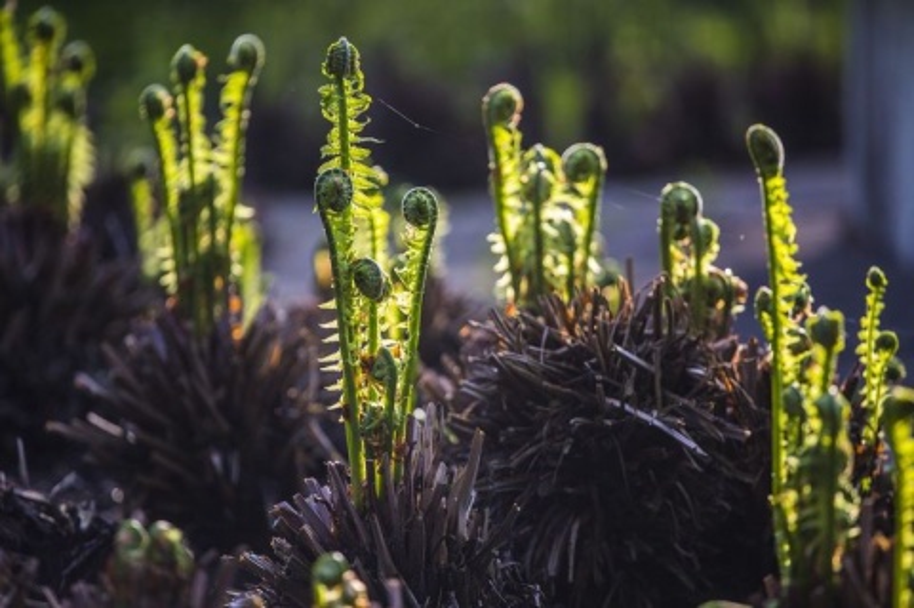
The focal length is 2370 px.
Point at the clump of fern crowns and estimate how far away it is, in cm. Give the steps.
Location: (368, 275)
Edges: (345, 39), (360, 504)
Span in pixels = √((360 − 345)² + (504 − 39)²) = 465 px
Actual span ≈ 24.8 cm
Distance = focal length × actual span / span in pixels = 2370 × 24.8 / 465 = 126.4 cm
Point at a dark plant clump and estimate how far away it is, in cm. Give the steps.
Location: (202, 424)
Edges: (58, 431), (303, 405)
Span in pixels = √((303 − 58)² + (431 − 405)²) = 246 px
Actual span ≈ 16.6 cm
Distance = focal length × actual span / span in pixels = 2370 × 16.6 / 246 = 159.9 cm
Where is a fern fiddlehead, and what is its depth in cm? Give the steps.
Location: (777, 307)
Edges: (774, 132), (785, 574)
Span in pixels = √((785 − 774)² + (574 − 132)²) = 442 px
Actual span ≈ 22.8 cm
Distance = focal length × actual span / span in pixels = 2370 × 22.8 / 442 = 122.3 cm
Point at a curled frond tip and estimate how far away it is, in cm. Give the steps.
Location: (766, 151)
Edges: (755, 124), (774, 176)
Span in pixels = √((774 − 755)² + (176 − 124)²) = 55 px
Actual span ≈ 2.8 cm
Distance = focal length × actual span / span in pixels = 2370 × 2.8 / 55 = 120.7 cm
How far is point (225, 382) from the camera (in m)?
1.608
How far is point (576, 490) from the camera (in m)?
1.331
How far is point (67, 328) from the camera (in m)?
1.867
